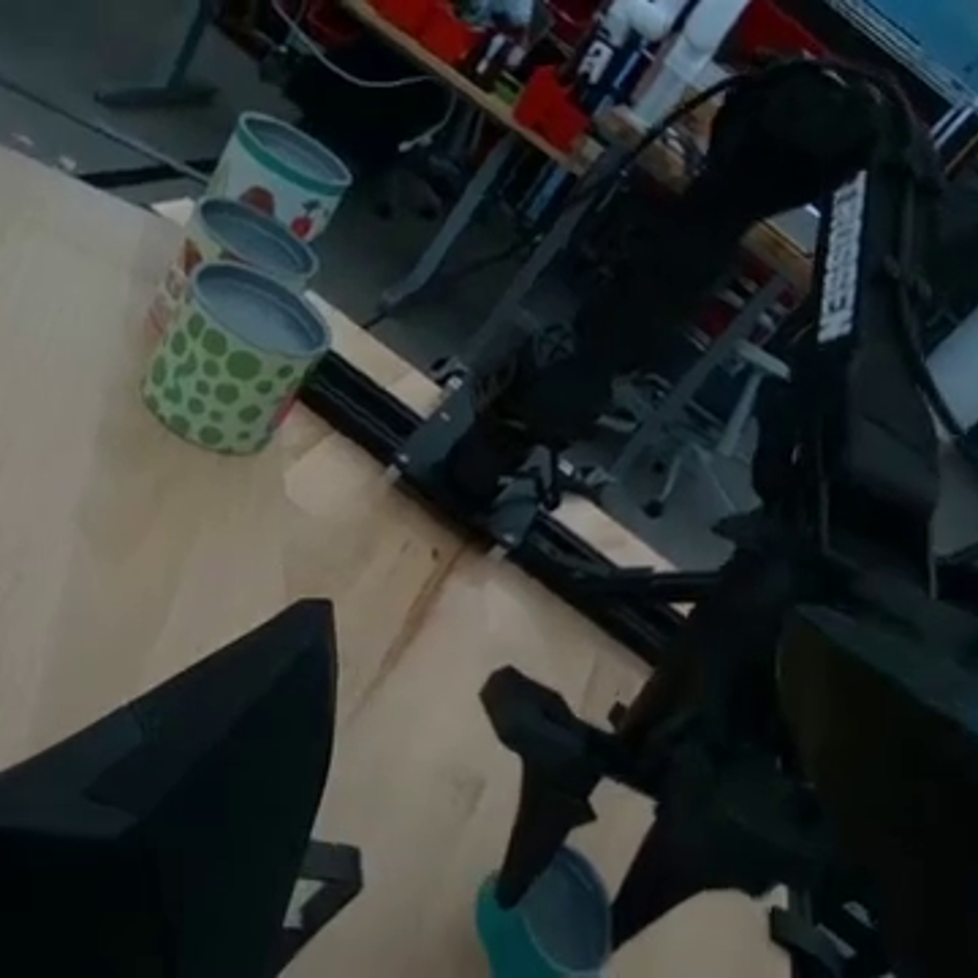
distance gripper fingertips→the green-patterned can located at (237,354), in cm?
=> 28.3 cm
